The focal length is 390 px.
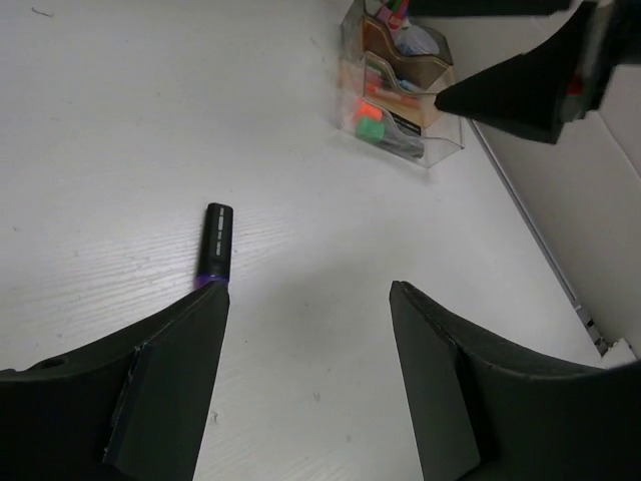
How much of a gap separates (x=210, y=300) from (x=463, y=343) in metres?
0.079

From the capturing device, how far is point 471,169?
0.616 m

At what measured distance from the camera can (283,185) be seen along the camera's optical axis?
1.370ft

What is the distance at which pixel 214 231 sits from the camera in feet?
1.123

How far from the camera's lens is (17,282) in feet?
0.881

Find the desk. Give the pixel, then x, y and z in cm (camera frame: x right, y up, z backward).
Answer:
(121, 120), at (-18.4, 11.5, -35.5)

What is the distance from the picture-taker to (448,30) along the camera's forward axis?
28.91 inches

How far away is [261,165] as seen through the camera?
413mm

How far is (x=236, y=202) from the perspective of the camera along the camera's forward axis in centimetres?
38.0

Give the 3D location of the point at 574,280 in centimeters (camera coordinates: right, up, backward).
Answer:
(42.7, -5.7, -66.0)

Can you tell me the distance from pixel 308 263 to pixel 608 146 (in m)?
0.507

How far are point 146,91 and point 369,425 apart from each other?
1.249 ft

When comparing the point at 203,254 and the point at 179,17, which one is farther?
the point at 179,17

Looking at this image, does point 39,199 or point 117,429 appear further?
point 39,199

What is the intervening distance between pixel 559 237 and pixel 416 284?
366mm

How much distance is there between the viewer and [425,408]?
10.1 cm

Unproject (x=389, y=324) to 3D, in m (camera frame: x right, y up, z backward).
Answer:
(0.069, -0.082, -0.412)

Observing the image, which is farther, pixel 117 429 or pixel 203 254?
pixel 203 254
